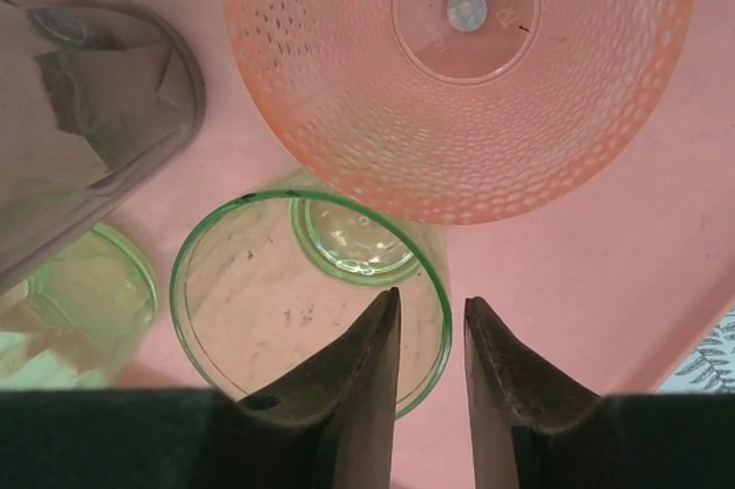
Query: If x-coordinates increased from the right edge toward the left edge, would the green tumbler located at 271,309 have a higher x-coordinate than the dimpled pinkish tumbler located at 465,48?
Result: yes
Query: If a strip of tape covers one side edge of the picture far enough to hide the green tumbler located at 271,309 but not the dimpled pinkish tumbler located at 465,48, which edge is it on: left or right?
Result: left
Query: Which side of centre, right or left, is the only one the part of the tray located at 710,186 is present in?
Result: right
Query: Would the test x < width / 2 evaluate to true for the tray located at 710,186?
Result: no
